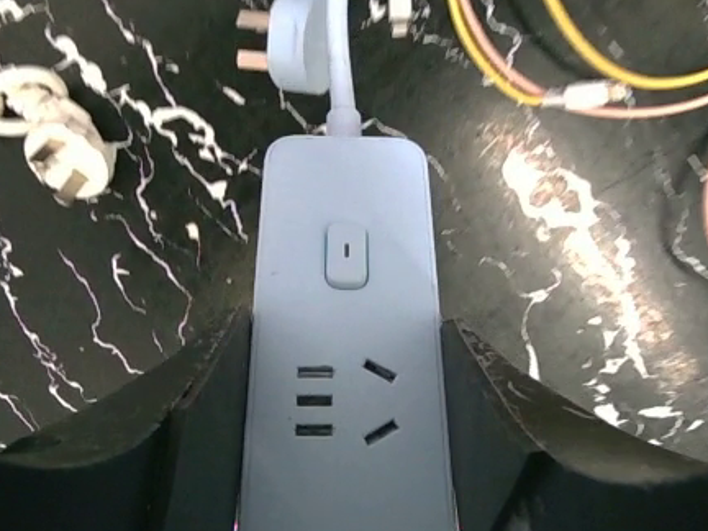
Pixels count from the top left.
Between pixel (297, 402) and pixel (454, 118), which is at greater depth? pixel (454, 118)
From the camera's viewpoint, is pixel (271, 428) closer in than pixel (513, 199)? yes
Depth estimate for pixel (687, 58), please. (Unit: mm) 242
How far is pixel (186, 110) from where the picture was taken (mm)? 264
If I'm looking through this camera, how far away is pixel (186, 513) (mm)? 83
